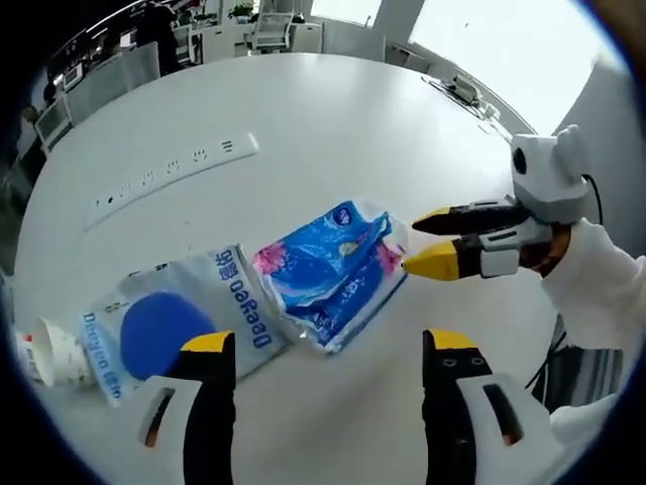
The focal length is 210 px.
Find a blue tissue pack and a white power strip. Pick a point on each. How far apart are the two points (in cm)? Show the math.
Blue tissue pack: pixel (330, 273), depth ≈ 17.4 cm
White power strip: pixel (236, 147), depth ≈ 25.6 cm
Gap in the image plane ≈ 20.3 cm
Depth gap = 25.6 - 17.4 = 8.2 cm
Distance = sqrt(gap in the image plane^2 + depth gap^2) = sqrt(20.3^2 + 8.2^2) = 21.9 cm
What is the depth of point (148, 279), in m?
0.140
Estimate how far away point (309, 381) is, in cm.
14.9
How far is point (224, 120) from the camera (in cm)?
28.2
